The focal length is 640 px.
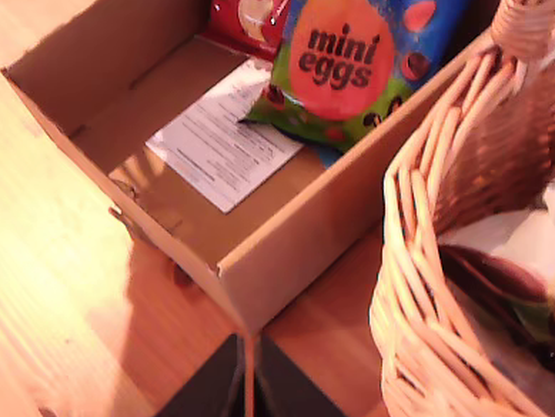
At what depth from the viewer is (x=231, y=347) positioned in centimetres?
11.9

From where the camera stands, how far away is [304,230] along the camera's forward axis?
0.29m

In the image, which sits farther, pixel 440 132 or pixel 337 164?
pixel 337 164

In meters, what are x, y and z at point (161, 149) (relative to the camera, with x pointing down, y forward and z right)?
(-0.037, 0.395, -0.071)

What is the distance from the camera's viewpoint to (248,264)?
268mm

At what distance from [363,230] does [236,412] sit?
0.24 metres

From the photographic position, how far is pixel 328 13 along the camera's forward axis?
35.2 cm

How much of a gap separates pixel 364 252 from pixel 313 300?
0.123 ft

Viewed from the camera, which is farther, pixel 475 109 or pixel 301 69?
pixel 301 69

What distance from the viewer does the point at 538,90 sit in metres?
0.25

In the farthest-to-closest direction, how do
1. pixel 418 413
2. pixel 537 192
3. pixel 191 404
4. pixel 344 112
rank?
pixel 344 112 → pixel 537 192 → pixel 418 413 → pixel 191 404

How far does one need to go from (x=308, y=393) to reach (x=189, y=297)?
0.796 ft

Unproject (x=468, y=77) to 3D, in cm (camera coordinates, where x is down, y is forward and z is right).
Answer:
(-4.6, 23.4, 6.7)

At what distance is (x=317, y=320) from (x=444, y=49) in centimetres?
14.8

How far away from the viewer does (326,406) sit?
3.89 inches

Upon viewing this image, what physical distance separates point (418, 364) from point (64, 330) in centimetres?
21.7

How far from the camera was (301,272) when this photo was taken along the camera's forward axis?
0.31m

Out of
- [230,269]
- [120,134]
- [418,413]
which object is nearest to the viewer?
[418,413]

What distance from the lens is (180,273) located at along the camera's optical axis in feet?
1.14

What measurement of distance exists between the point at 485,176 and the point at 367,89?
9.4 cm

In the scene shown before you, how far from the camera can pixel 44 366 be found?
1.088 ft

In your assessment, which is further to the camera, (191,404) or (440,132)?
(440,132)

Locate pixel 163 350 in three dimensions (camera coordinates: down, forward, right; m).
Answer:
(0.072, 0.325, -0.058)
